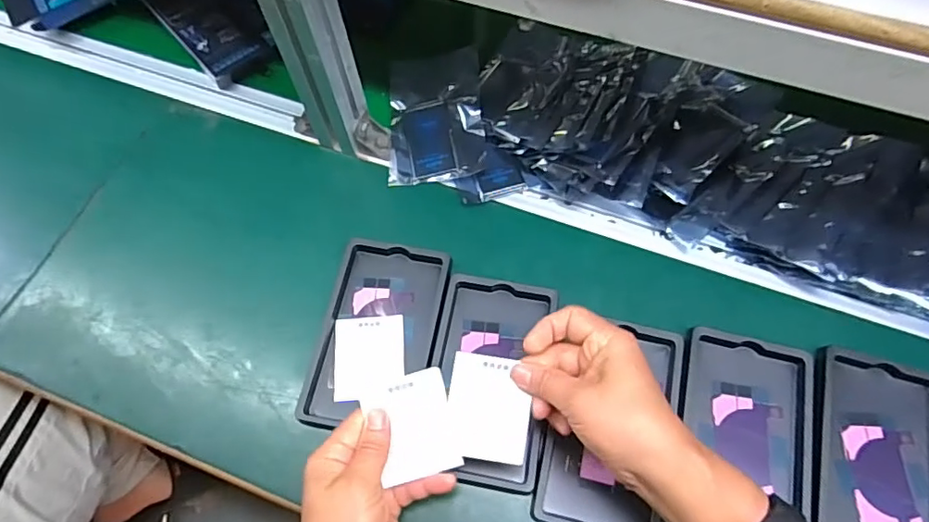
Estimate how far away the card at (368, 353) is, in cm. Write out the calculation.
Edges: (361, 317), (361, 399)
Physical span ≈ 6.8 cm
Apparent span = 399 - 317 = 82 px
Focal length ≈ 560 px
Depth = focal length × physical span / apparent span = 560 × 6.8 / 82 = 46.4 cm
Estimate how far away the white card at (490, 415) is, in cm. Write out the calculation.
Edges: (489, 355), (489, 462)
Physical span ≈ 7.2 cm
Apparent span = 462 - 355 = 107 px
Depth = focal length × physical span / apparent span = 560 × 7.2 / 107 = 37.7 cm
